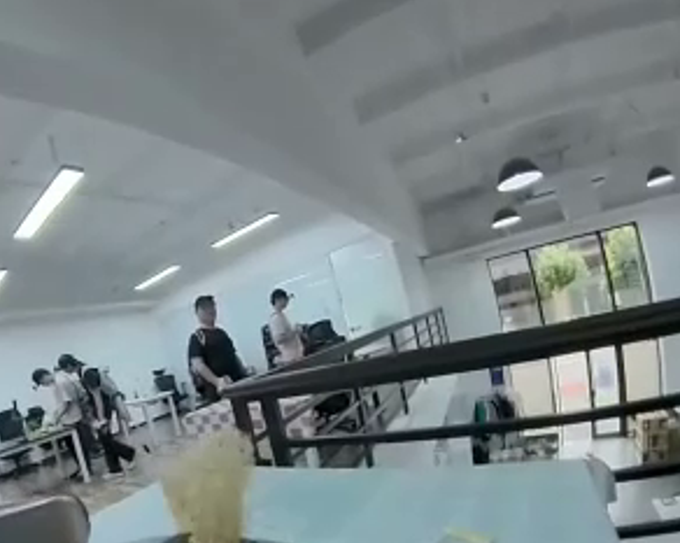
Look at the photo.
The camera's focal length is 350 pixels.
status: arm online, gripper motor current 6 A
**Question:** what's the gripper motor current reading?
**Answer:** the gripper motor current is 6 A.

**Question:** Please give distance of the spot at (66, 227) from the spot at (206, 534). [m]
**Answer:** Straight line: 5.15 meters.

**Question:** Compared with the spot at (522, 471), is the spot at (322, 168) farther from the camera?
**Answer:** yes

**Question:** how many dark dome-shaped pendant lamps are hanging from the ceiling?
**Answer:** there are three dark pendant lamps.

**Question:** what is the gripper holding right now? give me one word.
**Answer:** nothing

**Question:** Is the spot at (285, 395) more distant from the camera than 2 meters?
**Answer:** no

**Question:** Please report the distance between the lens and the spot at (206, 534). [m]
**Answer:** The depth is 0.06 meters.

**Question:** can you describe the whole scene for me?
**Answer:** it's a bright, tilted view of an open office-like space with white walls, desks and a few people standing around. a dark metal railing crosses the view, with a pale blue surface and a fuzzy yellowish thing in front of it. tall windows on the right show some greenery outside.

